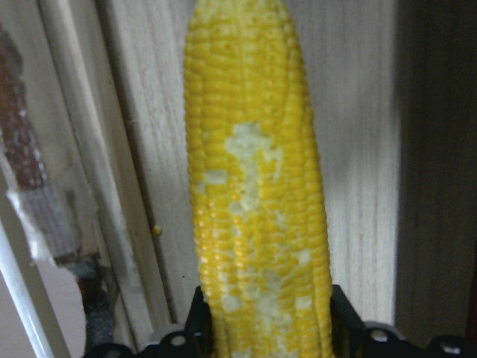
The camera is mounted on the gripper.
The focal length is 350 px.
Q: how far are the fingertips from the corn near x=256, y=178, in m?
Roughly 0.073 m.
